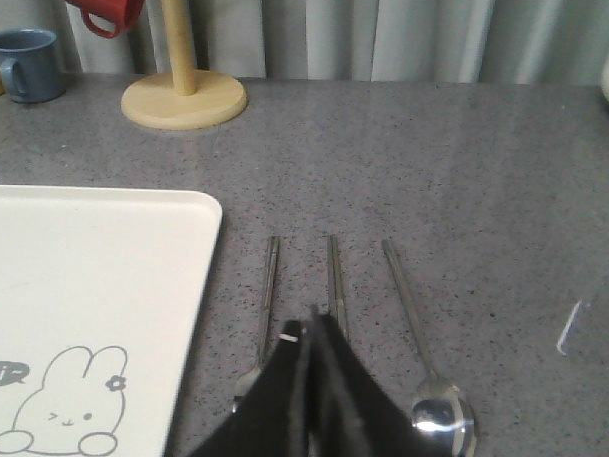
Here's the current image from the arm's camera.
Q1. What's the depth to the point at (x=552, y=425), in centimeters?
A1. 28.8 cm

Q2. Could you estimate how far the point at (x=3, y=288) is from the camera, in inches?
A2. 14.1 in

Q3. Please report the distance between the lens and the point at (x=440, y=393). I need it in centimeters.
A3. 30.2 cm

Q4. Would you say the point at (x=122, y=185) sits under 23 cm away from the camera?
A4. no

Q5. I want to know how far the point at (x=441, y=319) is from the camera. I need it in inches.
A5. 13.6 in

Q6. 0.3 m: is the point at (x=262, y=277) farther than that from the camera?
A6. yes

